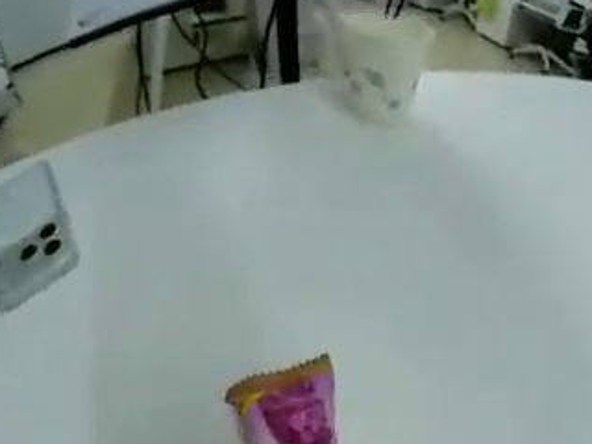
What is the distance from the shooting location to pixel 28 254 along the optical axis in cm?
21.8

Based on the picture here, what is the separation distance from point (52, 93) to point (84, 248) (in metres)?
3.14

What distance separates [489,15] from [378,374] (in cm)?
386.4

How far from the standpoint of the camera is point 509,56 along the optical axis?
2.82m

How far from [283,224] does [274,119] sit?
0.439ft

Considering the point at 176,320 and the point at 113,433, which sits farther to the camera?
the point at 176,320

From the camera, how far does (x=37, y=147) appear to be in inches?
77.79

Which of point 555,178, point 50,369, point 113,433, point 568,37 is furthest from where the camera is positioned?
point 568,37

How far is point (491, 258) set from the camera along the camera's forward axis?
22.0 centimetres

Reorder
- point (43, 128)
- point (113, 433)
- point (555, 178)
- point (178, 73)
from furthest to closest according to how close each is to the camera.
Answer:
1. point (178, 73)
2. point (43, 128)
3. point (555, 178)
4. point (113, 433)

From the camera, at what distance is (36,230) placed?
23.4cm

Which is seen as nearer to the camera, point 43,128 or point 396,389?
point 396,389

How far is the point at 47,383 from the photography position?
16.7cm

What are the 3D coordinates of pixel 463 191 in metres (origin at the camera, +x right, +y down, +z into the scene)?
(0.120, -0.025, 0.265)

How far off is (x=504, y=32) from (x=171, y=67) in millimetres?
2750

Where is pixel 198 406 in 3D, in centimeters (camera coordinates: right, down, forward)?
(-4.6, 8.3, 16.2)

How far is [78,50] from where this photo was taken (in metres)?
3.37

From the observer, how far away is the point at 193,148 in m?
0.31

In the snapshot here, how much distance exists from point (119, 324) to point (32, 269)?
0.08 m

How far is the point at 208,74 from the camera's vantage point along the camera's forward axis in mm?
2418

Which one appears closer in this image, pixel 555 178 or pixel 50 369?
pixel 50 369

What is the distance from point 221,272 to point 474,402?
0.496 ft

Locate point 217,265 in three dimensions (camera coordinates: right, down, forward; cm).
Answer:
(-4.5, 2.4, 22.2)
